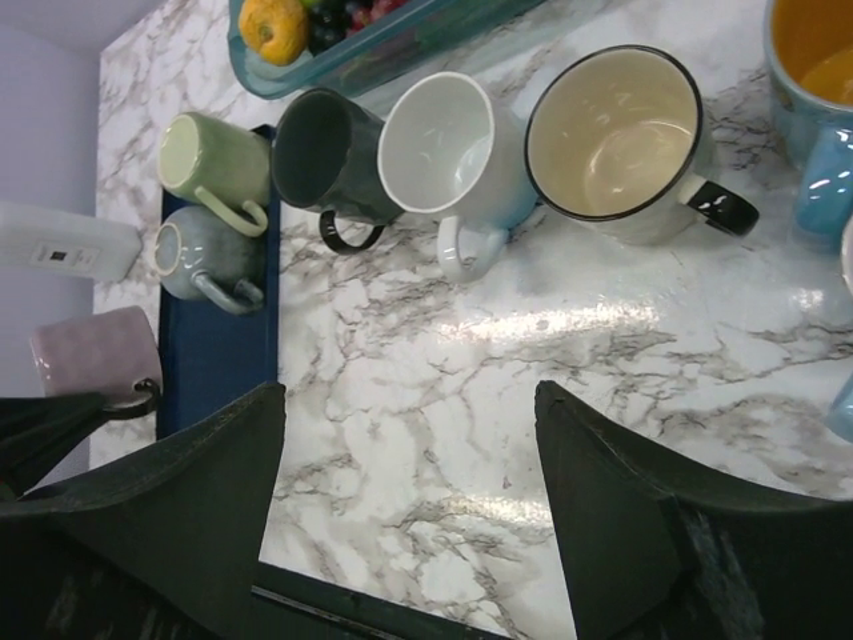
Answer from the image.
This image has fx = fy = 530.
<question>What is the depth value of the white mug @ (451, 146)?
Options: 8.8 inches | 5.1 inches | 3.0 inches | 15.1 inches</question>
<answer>15.1 inches</answer>
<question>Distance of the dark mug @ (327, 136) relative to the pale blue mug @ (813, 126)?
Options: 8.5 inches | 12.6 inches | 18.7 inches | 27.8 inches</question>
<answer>12.6 inches</answer>
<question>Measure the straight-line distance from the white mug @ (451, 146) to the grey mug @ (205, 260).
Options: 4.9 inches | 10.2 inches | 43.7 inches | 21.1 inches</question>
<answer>10.2 inches</answer>
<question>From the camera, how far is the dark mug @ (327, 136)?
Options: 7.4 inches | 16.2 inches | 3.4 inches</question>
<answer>16.2 inches</answer>
